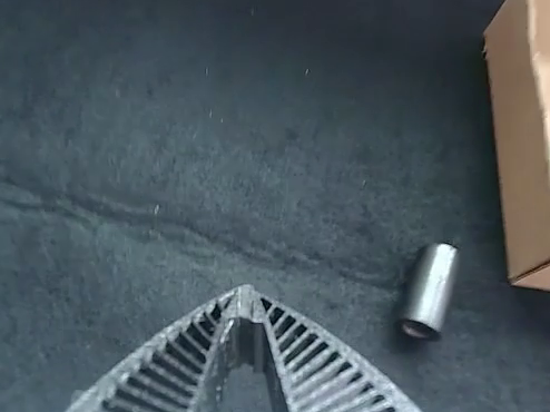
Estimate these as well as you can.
What is the depth value of the surface at (184, 290)? Give it in cm. Tell me briefly.
It's about 18.1 cm away.
What is the depth value of the surface at (306, 166)? Give it in cm. Tell me briefly.
It's about 21.8 cm away.
What is the depth value of the surface at (232, 271)? Give it in cm. Tell me briefly.
It's about 18.8 cm away.
What is the depth value of the surface at (77, 206)? Give it in cm. Tell me briefly.
It's about 18.8 cm away.
What is the depth value of the surface at (432, 378)? Give it in cm. Tell me briefly.
It's about 18.4 cm away.
What is the depth value of the surface at (89, 165)? Give it in cm. Tell me briefly.
It's about 19.7 cm away.
